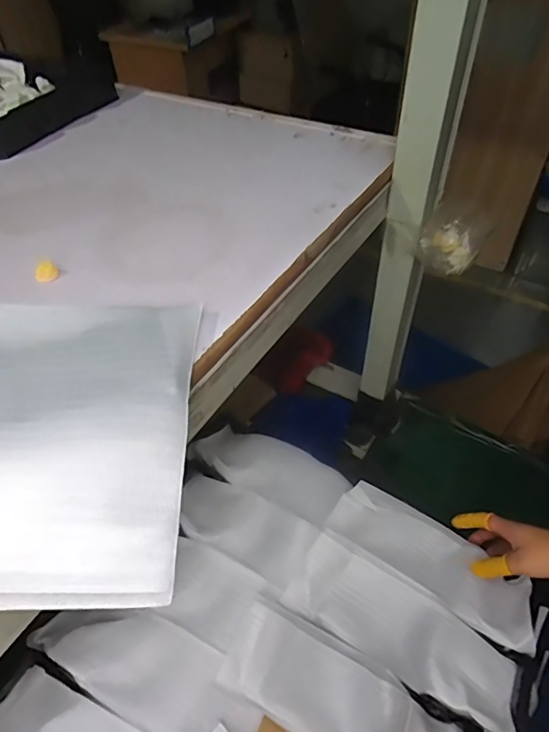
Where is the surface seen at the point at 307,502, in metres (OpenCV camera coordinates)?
(0.041, 0.170, 0.590)

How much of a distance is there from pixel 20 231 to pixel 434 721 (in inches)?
24.62

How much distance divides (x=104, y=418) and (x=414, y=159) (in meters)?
0.372

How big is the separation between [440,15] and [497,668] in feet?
1.956

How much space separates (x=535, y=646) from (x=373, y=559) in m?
0.174

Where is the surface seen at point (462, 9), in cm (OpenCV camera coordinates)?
(14.2, -26.9, 35.9)

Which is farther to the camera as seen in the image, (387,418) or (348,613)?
(387,418)

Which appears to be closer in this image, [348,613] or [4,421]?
[4,421]

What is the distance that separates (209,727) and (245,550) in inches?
6.65

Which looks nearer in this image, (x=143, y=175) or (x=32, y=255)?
(x=32, y=255)

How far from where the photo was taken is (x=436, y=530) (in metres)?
0.574

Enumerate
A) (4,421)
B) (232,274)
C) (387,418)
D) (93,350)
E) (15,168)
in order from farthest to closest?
(387,418) > (15,168) > (232,274) > (93,350) > (4,421)

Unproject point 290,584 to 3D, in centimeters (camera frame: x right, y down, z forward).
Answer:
(1.8, 24.9, 54.2)

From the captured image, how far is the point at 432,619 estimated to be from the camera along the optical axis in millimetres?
510

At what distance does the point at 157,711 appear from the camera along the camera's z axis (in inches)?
18.65

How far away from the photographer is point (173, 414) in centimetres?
27.6

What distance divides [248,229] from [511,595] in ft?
1.572

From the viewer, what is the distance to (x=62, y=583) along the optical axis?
223 mm

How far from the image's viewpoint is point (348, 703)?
1.496 ft

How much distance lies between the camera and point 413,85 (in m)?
0.410

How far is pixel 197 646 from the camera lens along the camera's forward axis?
0.504 meters

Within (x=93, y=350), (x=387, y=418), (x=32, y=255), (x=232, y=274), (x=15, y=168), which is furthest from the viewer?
(x=387, y=418)

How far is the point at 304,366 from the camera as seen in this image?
0.932 meters
